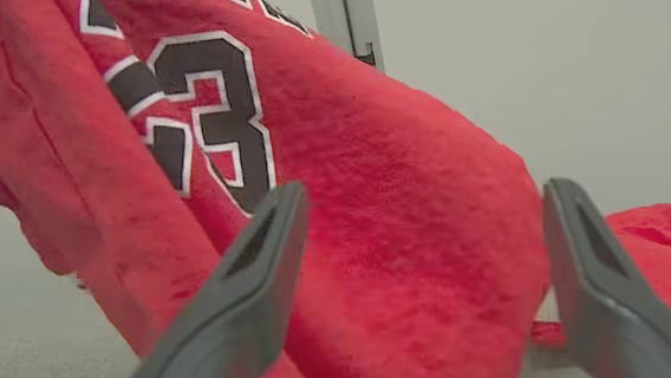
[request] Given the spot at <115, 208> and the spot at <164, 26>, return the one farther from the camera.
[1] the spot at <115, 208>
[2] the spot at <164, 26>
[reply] [2]
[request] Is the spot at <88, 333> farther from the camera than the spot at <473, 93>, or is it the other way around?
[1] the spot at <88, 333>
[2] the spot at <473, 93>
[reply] [2]
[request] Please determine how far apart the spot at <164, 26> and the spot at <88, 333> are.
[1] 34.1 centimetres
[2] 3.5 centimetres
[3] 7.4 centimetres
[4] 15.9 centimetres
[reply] [1]
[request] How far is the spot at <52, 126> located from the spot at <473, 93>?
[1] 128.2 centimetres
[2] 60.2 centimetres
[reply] [2]
